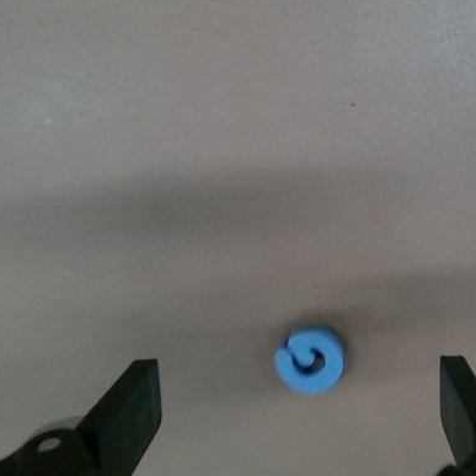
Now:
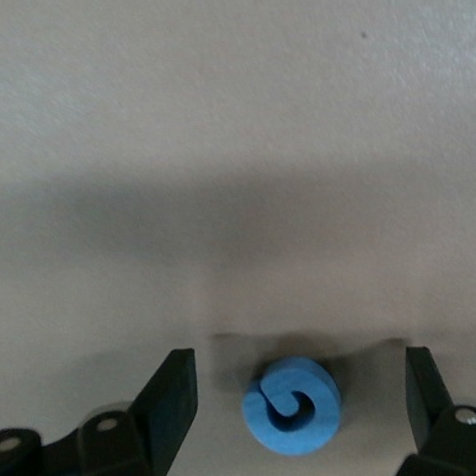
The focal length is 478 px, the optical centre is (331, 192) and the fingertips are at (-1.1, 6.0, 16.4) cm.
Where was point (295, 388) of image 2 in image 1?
[311, 346]
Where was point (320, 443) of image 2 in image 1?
[329, 384]
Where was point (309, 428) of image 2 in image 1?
[321, 374]
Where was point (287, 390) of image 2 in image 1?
[305, 348]
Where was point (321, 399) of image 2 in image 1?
[330, 355]
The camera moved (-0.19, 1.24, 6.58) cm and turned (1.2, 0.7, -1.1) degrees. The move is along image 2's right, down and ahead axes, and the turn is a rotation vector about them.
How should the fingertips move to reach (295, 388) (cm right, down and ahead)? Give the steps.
Match in image 1: (311, 346)
Lens distortion: small
Corrected for the turn = (311, 346) rotated by (-1.2, -0.7, 1.1) degrees = (302, 357)
Shift in y = 357 - 388 = -31 px
Pixels from centre = 357 - 192 = 165 px
Depth = (focal length × move down - pixels from centre × move ahead) / shift = (478 × 1.24 - 165 × 6.58) / (-31) = (592.72 - 1085.7) / (-31) = -492.98 / (-31) = 15.9 cm
Right of the camera = (x - centre x) × depth / focal length = (295 - 331) × 15.9 / 478 = -1.2 cm
Down from the camera = (y - centre y) × depth / focal length = (388 - 192) × 15.9 / 478 = 6.5 cm
Offset = (right, down, depth) - fingertips = (-1.2, 6.5, 15.9) - (-1.1, 6.0, 16.4) = (-0.1, 0.5, -0.5) cm
If I closed now, would that point be between the fingertips? yes
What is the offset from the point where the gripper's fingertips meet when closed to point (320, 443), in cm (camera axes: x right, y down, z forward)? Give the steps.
Match in image 1: (329, 384)
Lens distortion: small
Corrected for the turn = (329, 384) rotated by (-1.2, -0.7, 1.1) degrees = (319, 396)
Shift in y = 396 - 443 = -47 px
Pixels from centre = 396 - 192 = 204 px
Depth = (focal length × move down - pixels from centre × move ahead) / shift = (478 × 1.24 - 204 × 6.58) / (-47) = (592.72 - 1342.32) / (-47) = -749.6 / (-47) = 15.9 cm
Right of the camera = (x - centre x) × depth / focal length = (320 - 331) × 15.9 / 478 = -0.4 cm
Down from the camera = (y - centre y) × depth / focal length = (443 - 192) × 15.9 / 478 = 8.3 cm
Offset = (right, down, depth) - fingertips = (-0.4, 8.3, 15.9) - (-1.1, 6.0, 16.4) = (0.7, 2.3, -0.5) cm
If I closed now, would that point be between the fingertips? no
